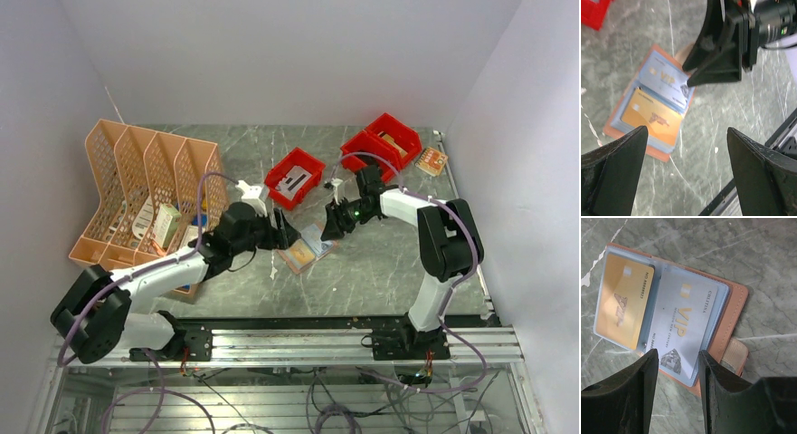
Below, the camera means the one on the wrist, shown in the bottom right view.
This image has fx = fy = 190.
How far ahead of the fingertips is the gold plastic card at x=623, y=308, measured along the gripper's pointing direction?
5.4 cm.
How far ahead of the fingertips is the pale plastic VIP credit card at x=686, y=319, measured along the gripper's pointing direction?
2.6 cm.
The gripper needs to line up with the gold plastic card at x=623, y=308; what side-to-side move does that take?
5.9 cm left.
